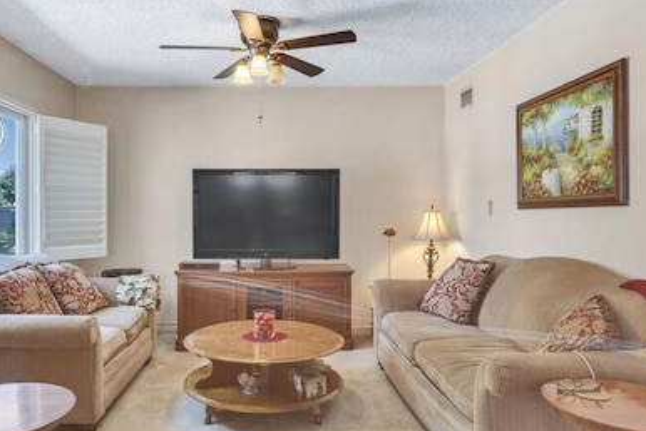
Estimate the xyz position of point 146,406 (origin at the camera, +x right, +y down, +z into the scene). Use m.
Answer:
(-1.11, 1.19, 2.71)

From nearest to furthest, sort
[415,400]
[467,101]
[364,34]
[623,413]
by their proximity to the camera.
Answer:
[623,413] → [415,400] → [364,34] → [467,101]

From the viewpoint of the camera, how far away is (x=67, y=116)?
163 inches

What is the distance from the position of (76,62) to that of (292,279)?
261 centimetres

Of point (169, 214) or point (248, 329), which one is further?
point (169, 214)

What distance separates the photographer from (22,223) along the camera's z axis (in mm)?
3544

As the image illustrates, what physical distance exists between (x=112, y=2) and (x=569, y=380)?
2.95 meters

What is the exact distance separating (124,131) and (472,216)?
337 cm

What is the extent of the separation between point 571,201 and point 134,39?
304 cm

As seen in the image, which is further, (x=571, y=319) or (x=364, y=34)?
(x=364, y=34)

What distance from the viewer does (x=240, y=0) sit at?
266cm

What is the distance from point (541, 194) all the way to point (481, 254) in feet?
3.33

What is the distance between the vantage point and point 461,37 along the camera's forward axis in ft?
11.3

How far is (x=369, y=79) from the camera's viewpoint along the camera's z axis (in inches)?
173

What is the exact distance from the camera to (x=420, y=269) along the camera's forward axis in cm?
476

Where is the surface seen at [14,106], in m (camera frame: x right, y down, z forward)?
(-2.39, -0.85, 3.26)

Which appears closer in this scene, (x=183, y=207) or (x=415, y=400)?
(x=415, y=400)

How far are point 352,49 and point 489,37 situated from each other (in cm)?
98

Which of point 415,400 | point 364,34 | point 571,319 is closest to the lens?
point 571,319

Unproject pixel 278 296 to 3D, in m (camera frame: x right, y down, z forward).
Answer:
(-0.42, 0.73, 4.07)

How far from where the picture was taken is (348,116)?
464 cm

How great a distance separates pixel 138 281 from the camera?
11.4 ft

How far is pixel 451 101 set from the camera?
15.2 feet
